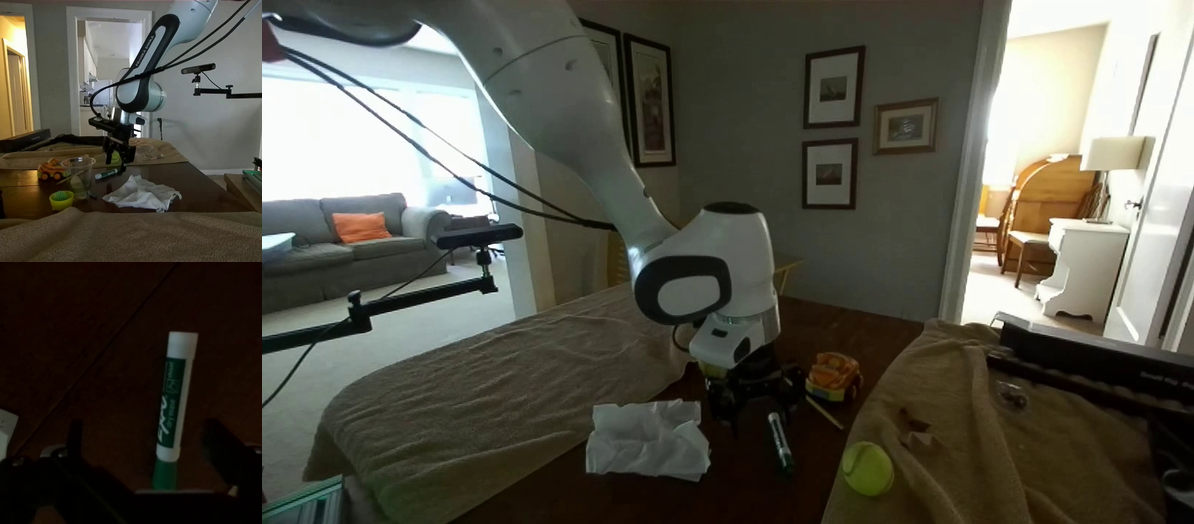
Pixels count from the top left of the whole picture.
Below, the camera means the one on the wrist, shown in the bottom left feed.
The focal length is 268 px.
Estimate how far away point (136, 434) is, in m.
0.204
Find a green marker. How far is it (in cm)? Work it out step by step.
Location: (175, 404)
Opposite edges: (160, 409), (185, 412)
Size in the image = sqrt((185 - 160)**2 + (412 - 409)**2) = 25 px
Real size ~ 1.8 cm
Depth = focal length * real size / size in the image = 268 * 1.8 / 25 = 19.3 cm
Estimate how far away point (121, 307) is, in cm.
17.9
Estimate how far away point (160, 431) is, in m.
0.196
